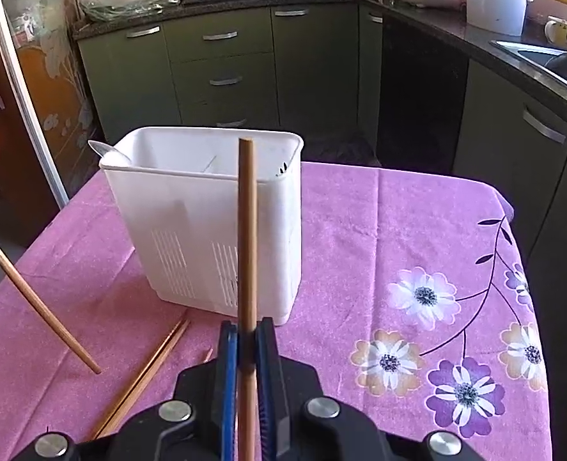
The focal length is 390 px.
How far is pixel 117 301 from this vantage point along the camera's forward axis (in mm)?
369

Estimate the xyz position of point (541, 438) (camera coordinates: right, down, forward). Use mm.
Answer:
(217, 164, 237)

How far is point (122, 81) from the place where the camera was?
1618 mm

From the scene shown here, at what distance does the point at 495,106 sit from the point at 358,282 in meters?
0.707

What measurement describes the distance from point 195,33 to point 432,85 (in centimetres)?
102.7

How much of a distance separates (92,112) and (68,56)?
331 mm

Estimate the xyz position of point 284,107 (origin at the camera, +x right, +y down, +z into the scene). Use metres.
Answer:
(0.014, -0.598, 1.852)

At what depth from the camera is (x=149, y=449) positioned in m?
0.062

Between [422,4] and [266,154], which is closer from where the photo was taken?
[266,154]

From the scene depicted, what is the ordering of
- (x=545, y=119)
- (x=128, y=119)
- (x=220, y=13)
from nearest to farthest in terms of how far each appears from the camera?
(x=545, y=119) < (x=220, y=13) < (x=128, y=119)

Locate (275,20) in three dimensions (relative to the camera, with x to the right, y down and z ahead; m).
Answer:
(-0.016, -0.923, 1.557)

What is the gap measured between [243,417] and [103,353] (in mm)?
258

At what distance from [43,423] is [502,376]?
397 mm

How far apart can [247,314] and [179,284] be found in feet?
0.749

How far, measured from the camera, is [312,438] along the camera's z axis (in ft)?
0.249

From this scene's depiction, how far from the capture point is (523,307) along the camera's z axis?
13.32 inches

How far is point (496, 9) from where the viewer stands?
94.4 cm

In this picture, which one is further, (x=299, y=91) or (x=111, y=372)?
(x=299, y=91)

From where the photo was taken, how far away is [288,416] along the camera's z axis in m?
0.079

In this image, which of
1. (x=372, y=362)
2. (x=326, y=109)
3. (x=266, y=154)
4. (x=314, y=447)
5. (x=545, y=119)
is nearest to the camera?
(x=314, y=447)

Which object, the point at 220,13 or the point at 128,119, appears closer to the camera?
the point at 220,13

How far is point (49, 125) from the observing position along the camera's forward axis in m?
1.258

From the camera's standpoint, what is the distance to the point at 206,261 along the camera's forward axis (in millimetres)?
305
